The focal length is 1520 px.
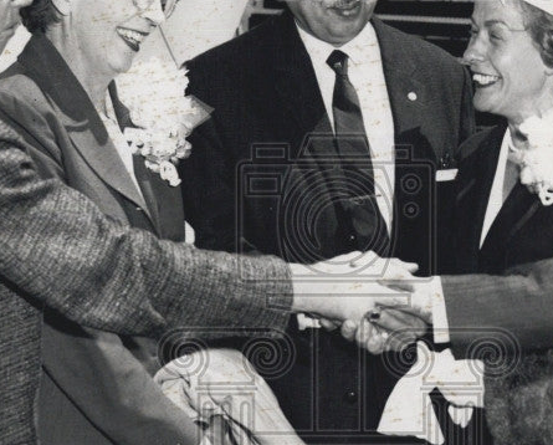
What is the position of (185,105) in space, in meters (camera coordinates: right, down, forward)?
(-0.25, -0.32, 4.19)

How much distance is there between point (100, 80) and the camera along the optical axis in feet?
13.5

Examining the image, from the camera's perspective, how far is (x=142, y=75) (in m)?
4.17

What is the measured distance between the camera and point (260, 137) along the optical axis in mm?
4192

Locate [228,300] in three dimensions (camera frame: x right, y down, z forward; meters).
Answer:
(-0.12, 0.20, 3.82)

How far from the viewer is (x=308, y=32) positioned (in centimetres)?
425

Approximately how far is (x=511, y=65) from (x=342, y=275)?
0.74 metres

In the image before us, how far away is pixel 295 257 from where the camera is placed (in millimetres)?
4149

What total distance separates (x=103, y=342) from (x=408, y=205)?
2.97 ft

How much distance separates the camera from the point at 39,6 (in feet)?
13.5

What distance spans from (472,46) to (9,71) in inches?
49.4

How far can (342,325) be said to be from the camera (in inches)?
160

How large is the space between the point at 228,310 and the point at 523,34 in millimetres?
1133

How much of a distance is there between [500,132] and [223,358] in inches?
38.5

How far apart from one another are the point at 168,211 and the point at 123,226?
312mm

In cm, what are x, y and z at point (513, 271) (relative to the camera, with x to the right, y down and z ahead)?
(64, 13, 409)

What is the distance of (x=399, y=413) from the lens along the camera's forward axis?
4.15 metres

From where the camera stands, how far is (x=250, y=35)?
13.9ft
